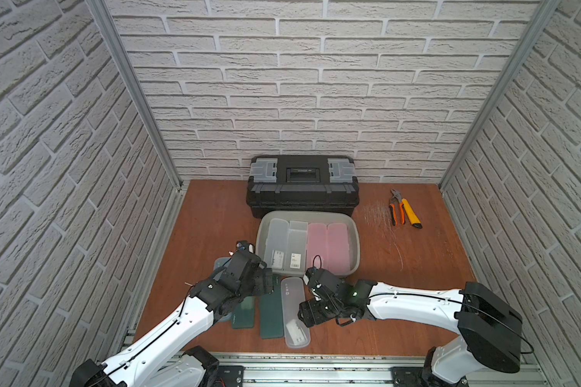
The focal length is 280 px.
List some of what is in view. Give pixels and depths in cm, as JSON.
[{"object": "yellow utility knife", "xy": [415, 222], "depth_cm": 109.0}, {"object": "orange handled pliers", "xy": [397, 197], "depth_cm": 118.2}, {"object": "black plastic toolbox", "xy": [281, 183], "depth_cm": 98.7}]
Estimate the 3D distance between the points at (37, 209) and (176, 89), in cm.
56.0
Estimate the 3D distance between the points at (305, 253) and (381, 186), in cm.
48.8
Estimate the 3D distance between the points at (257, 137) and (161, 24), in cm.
44.7
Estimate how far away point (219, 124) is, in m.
1.05
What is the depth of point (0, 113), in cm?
50.8
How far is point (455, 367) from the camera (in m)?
0.58
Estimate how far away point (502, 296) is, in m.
0.92
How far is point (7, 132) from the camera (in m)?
0.52
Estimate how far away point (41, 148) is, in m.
0.59
